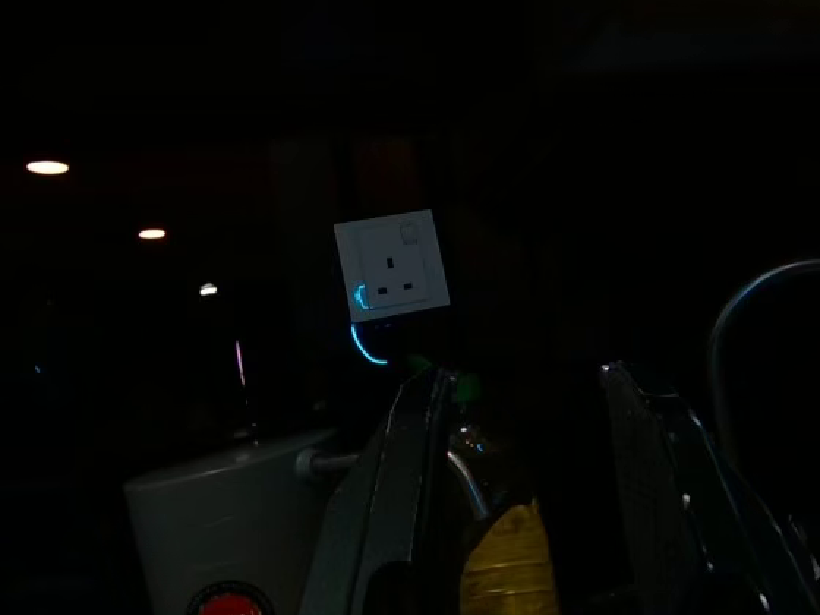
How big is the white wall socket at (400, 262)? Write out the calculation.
Real size: about 8.3 cm
Edges: (344, 273), (440, 255)
Apparent size = sqrt((440 - 344)^2 + (273 - 255)^2) = 98 px
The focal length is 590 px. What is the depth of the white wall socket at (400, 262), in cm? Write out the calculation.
Distance from the camera = focal length * real size / apparent size = 590 * 8.3 / 98 = 50.0 cm
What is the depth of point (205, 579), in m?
0.324
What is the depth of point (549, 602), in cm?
42.3
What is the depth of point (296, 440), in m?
0.363
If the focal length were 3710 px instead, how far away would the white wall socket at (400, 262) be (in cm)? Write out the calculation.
Distance from the camera = focal length * real size / apparent size = 3710 * 8.3 / 98 = 314.2 cm
